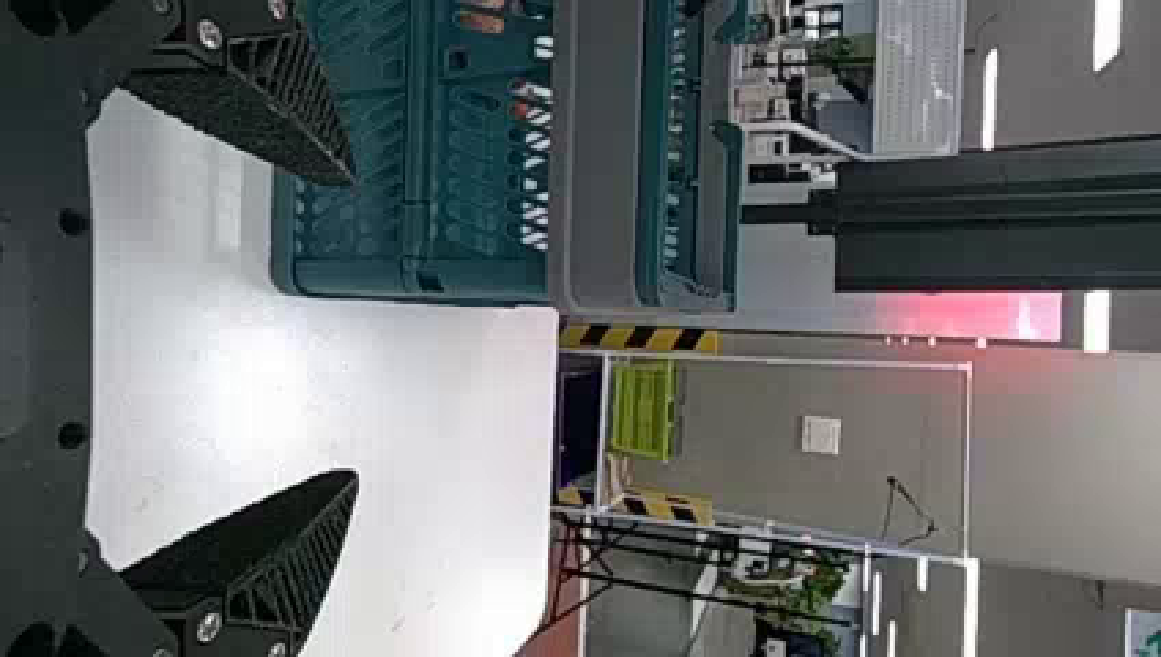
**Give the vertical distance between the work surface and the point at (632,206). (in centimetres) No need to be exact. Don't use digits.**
Twenty-three centimetres

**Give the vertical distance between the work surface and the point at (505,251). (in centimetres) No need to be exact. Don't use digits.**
Sixteen centimetres

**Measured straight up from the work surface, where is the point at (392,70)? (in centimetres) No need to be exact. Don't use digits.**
Eight centimetres

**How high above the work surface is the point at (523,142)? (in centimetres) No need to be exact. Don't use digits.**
Sixteen centimetres

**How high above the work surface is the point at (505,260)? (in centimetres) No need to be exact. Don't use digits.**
Sixteen centimetres

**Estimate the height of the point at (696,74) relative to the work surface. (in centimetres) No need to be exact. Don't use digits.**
Nineteen centimetres

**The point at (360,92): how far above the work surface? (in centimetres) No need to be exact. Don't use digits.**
Six centimetres

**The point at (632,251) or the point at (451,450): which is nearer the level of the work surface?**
The point at (451,450)

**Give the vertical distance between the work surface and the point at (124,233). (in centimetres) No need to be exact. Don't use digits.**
Zero centimetres

